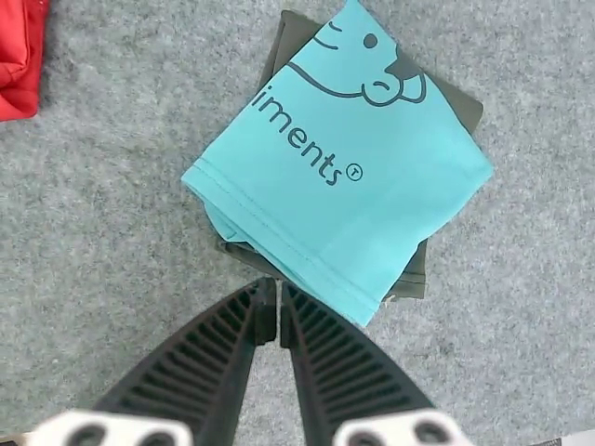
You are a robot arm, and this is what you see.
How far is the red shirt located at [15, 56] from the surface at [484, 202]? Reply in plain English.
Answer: I get 13.2 in.
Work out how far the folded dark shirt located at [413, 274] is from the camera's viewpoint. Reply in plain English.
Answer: Looks like 11.9 in.
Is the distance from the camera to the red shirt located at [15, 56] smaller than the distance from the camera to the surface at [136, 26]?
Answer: yes
